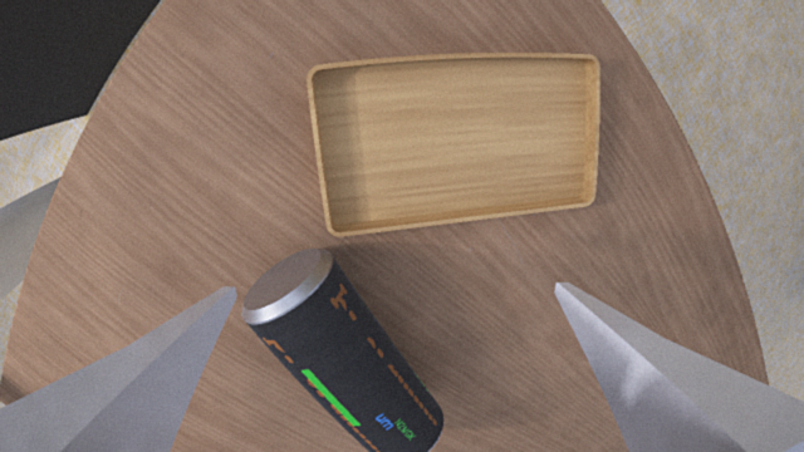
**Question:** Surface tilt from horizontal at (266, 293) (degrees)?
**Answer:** 90 degrees

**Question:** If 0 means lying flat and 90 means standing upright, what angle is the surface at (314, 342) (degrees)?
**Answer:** 11 degrees

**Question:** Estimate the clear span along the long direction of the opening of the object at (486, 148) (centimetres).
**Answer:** 14.0 centimeters

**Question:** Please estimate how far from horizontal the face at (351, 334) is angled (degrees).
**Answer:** 45 degrees

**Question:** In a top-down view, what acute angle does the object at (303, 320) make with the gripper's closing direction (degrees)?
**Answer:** 63 degrees

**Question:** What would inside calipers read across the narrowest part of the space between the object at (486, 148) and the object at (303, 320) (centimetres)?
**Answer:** 0.8 centimeters

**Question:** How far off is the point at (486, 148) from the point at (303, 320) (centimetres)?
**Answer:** 12.1 centimeters

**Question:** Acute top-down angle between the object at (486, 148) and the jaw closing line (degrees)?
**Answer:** 4 degrees

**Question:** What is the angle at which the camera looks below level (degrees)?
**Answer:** 67 degrees

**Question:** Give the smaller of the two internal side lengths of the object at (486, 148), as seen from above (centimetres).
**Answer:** 7.8 centimeters

